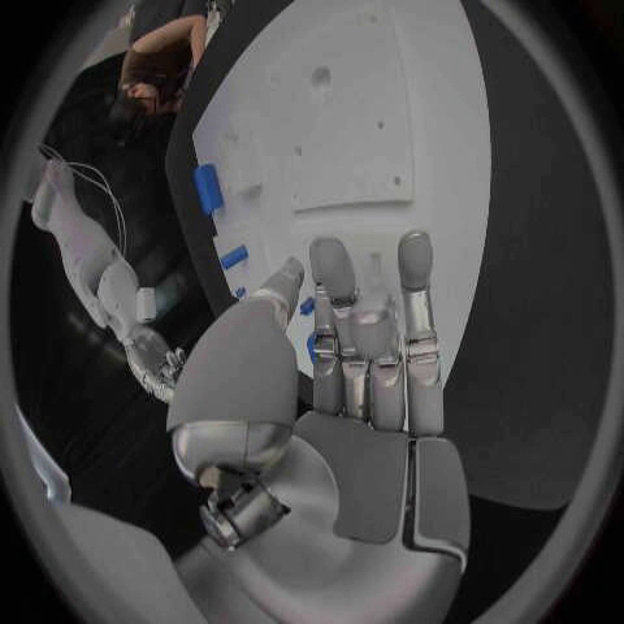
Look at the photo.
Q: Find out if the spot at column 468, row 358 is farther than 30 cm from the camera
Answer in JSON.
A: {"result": false}
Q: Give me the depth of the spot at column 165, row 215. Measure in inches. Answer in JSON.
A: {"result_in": 18}
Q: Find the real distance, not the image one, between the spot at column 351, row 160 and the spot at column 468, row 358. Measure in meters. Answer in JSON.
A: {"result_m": 0.16}
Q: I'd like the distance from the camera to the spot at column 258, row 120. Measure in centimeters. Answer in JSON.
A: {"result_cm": 13}
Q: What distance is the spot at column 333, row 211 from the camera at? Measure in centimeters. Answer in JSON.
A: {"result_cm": 14}
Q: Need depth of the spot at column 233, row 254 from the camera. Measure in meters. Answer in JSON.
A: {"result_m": 0.22}
